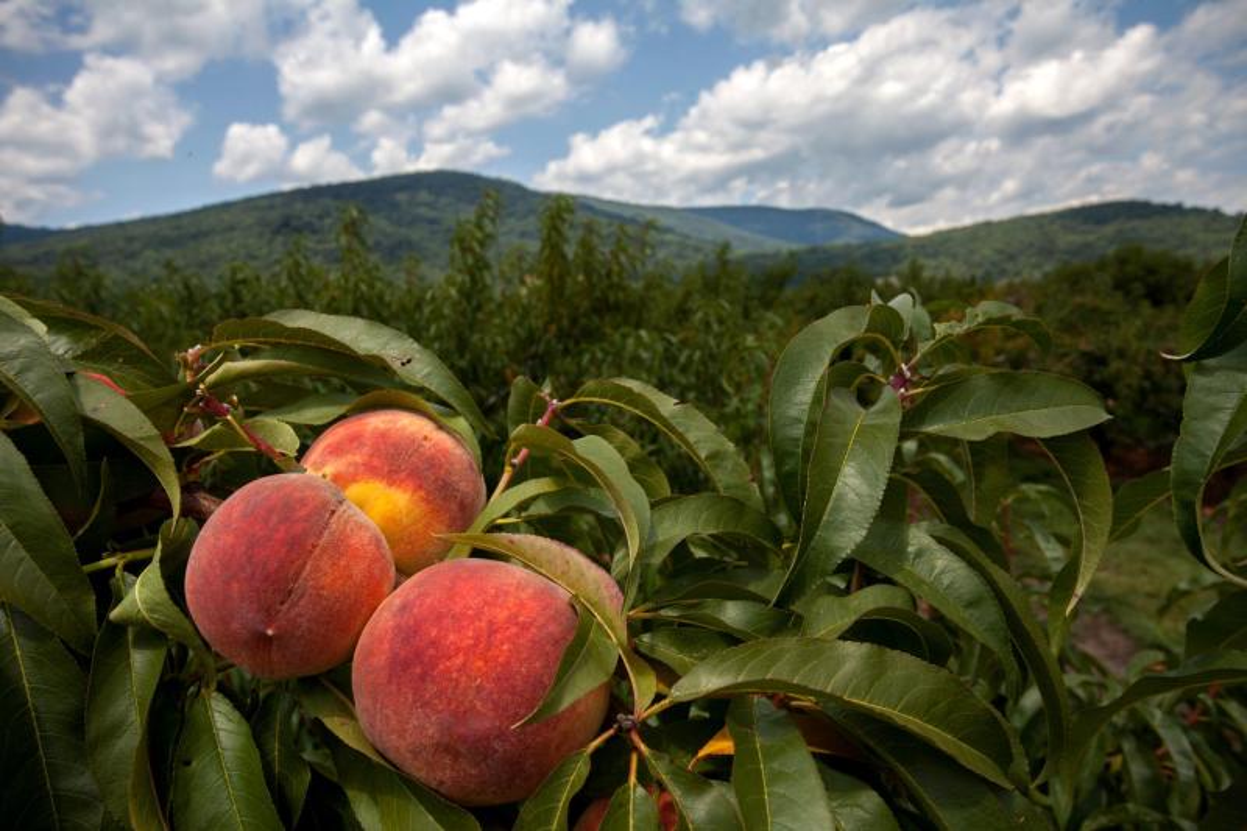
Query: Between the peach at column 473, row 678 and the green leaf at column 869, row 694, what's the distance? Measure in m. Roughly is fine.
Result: 0.12 m.
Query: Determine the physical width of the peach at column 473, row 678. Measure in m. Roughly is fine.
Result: 0.07 m.
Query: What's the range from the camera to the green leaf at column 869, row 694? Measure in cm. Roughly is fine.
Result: 27 cm.
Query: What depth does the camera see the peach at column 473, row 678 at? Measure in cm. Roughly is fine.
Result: 28 cm.
